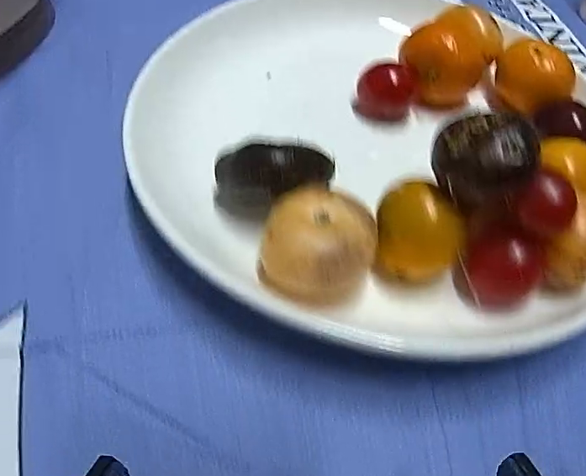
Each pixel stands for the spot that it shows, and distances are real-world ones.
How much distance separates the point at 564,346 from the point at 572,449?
0.154 ft

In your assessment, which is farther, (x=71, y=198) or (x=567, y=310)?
(x=71, y=198)

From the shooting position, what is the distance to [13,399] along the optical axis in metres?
0.180

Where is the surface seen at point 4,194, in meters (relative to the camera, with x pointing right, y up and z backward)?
(-0.151, 0.028, -0.242)

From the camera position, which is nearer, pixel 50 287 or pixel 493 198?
pixel 493 198

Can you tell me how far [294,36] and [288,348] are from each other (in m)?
0.198

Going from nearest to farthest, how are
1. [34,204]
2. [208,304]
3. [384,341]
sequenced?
[384,341] < [208,304] < [34,204]

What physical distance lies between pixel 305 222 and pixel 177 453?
3.73 inches

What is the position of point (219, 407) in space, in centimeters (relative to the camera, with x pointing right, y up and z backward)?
(-2.8, -6.2, -18.2)

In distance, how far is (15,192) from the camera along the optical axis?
0.798 ft

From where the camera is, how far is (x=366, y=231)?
0.186m

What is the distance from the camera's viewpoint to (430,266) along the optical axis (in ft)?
0.632

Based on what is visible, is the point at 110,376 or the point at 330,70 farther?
the point at 330,70

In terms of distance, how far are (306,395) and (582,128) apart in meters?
0.189

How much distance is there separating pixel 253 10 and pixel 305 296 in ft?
0.642

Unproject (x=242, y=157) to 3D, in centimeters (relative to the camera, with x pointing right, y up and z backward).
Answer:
(-2.0, 3.2, -20.0)

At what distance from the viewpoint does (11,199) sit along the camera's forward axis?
0.240 m

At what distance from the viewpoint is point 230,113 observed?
10.48 inches

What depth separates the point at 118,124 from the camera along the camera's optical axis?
271 mm

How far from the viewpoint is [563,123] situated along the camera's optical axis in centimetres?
23.2

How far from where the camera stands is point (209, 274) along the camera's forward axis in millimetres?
173

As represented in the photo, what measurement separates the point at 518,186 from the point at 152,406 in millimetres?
156

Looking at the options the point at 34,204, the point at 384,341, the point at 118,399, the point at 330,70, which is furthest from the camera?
the point at 330,70
